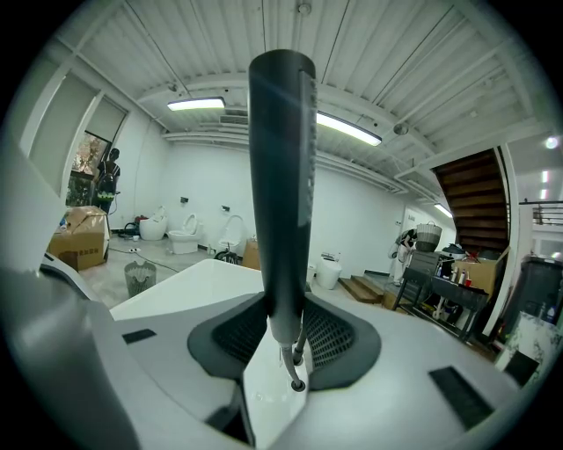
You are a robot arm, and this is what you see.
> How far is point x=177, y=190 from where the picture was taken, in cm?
330.1 centimetres
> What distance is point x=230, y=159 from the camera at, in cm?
336.7 centimetres
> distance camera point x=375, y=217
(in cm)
354.8 centimetres
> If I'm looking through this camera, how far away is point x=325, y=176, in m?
3.483 metres
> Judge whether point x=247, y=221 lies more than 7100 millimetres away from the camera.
No
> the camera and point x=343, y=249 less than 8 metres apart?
Yes
